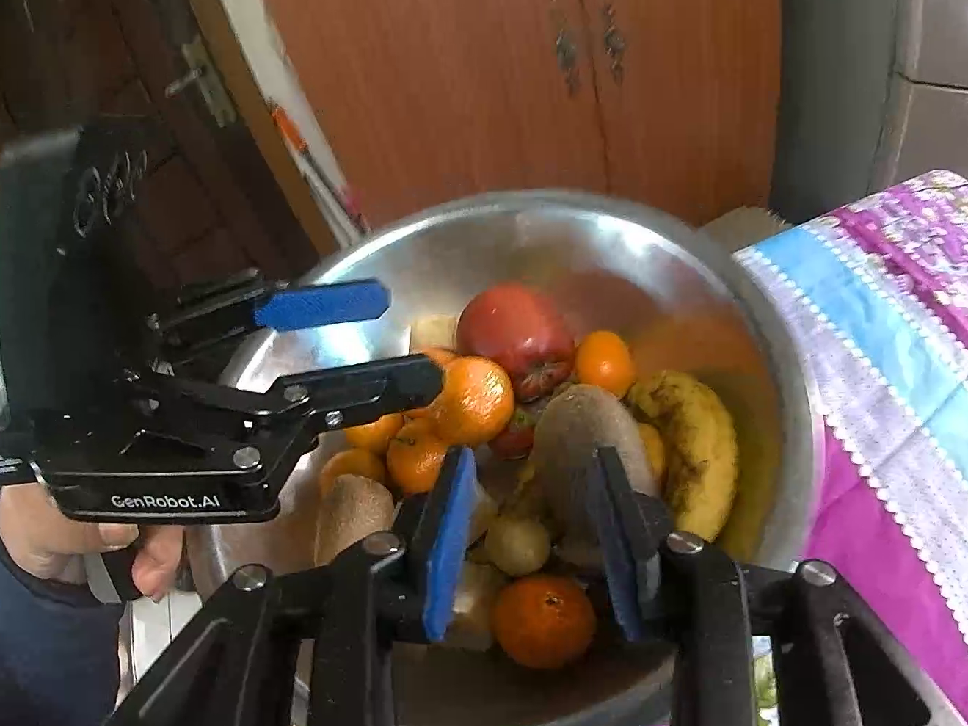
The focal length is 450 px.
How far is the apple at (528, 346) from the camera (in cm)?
24.1
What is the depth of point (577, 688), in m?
0.115
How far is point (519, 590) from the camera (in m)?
0.151
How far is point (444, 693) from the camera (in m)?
0.132
